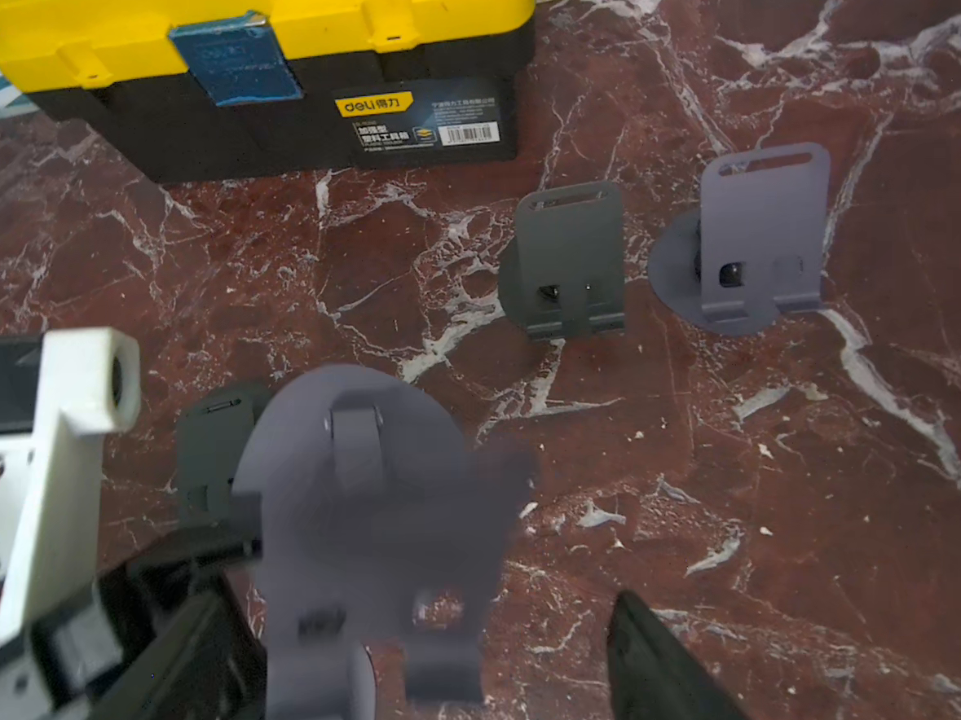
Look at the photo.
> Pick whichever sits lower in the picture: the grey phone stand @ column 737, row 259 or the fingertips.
the fingertips
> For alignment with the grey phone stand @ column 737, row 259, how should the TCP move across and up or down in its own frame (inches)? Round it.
7 in to the right, 1 in down
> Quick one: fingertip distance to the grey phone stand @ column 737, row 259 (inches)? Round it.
11 in
